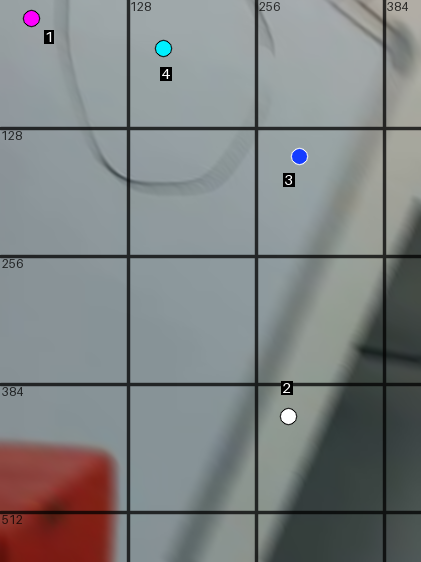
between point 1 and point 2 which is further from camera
Point 2

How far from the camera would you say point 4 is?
57.5 cm

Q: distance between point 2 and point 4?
21.3 cm

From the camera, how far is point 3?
63.1 cm

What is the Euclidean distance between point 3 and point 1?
17.1 cm

